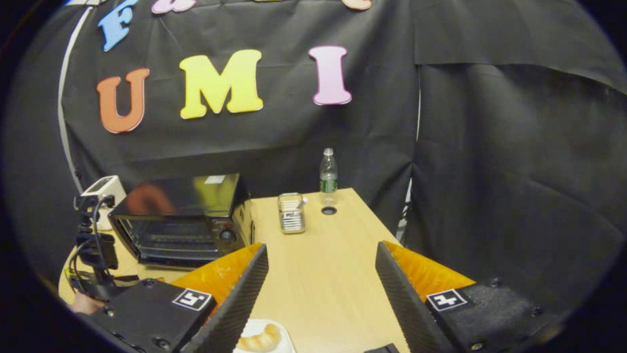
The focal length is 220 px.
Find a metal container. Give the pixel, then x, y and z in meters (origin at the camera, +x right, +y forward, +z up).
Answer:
[292, 212], at (-0.061, 0.608, -0.118)

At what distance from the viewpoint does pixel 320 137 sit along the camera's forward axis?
2.956 feet

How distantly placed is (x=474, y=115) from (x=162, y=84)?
1.275 meters

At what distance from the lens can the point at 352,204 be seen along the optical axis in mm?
720

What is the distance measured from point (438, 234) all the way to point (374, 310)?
0.713 m

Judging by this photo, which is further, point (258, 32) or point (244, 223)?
point (258, 32)

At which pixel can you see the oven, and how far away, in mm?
(178,219), 373 mm

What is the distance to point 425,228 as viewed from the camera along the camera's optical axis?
0.963 metres

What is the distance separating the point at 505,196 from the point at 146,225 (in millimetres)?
1172

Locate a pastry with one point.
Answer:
[258,341]

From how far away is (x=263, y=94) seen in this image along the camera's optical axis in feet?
2.628

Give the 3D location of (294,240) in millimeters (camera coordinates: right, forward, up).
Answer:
(-53, 562, -197)

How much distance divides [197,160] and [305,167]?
18.36 inches

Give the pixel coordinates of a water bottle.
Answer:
(328, 171)

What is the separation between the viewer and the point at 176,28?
1.865 feet

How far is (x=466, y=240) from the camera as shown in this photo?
708 mm

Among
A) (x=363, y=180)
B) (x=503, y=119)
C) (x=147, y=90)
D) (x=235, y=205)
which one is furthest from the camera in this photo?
(x=363, y=180)

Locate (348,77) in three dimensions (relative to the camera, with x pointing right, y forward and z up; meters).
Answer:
(0.149, 0.839, 0.483)

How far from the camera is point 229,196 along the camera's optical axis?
463 millimetres

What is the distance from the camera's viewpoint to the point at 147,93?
2.105ft

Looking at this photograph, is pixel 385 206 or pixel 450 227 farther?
pixel 385 206
